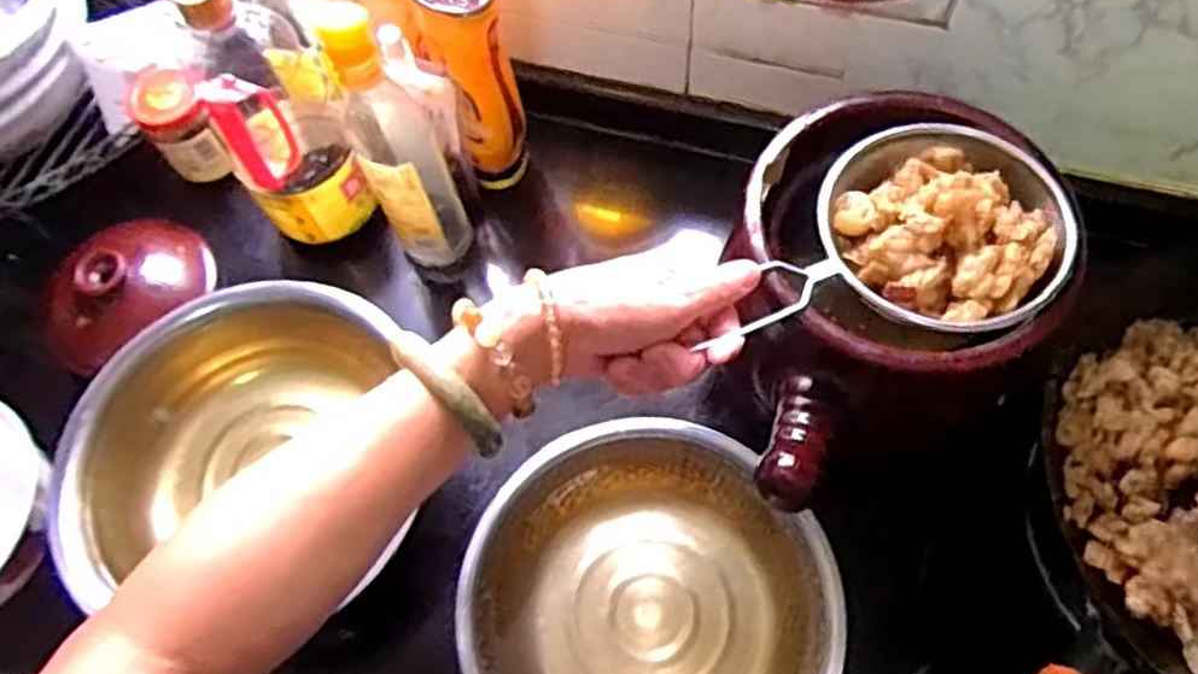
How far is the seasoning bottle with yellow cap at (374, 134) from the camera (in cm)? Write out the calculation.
Opposite edges: (319, 0), (453, 266)
Actual size ≈ 22.0 cm
Size in pixels = √((453 - 319)² + (266 - 0)²) = 298 px
Focal length ≈ 830 px
Depth = focal length · actual size / size in pixels = 830 · 22.0 / 298 = 61.3 cm
